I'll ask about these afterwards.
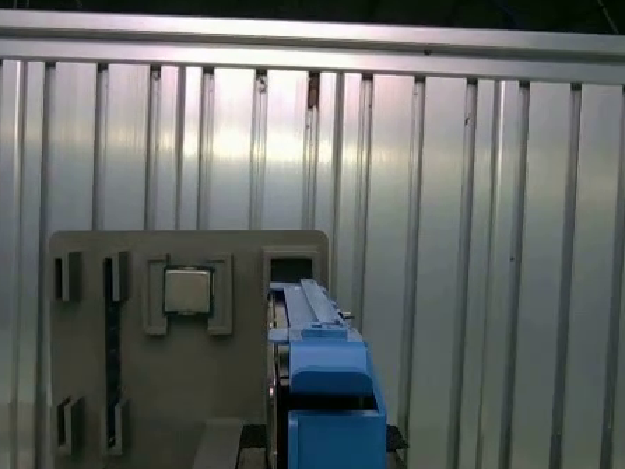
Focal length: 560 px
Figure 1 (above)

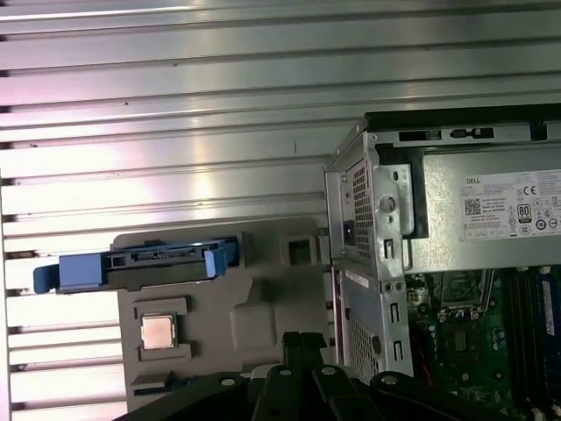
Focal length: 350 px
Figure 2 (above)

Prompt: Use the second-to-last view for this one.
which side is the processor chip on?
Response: left

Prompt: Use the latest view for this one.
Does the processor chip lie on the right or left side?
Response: left

